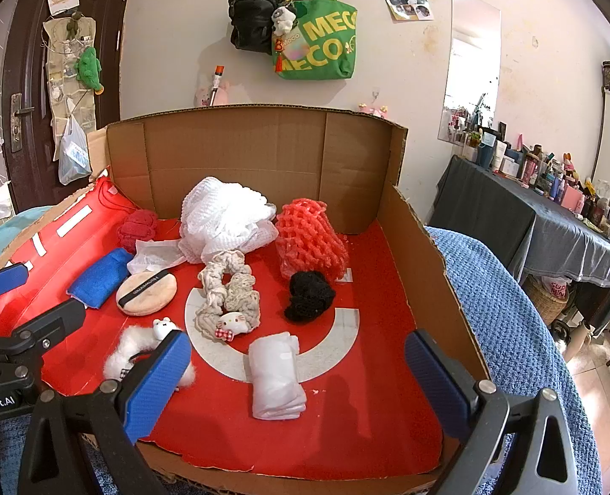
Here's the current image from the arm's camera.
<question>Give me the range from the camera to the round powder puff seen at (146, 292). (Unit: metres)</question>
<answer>0.173</answer>
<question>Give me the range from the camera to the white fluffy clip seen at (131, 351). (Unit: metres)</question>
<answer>0.128</answer>
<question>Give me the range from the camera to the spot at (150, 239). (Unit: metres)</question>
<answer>0.241</answer>
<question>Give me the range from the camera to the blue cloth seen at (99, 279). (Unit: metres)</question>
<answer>0.178</answer>
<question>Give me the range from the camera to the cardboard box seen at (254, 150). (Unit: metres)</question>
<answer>0.256</answer>
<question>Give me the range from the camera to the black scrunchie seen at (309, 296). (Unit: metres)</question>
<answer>0.176</answer>
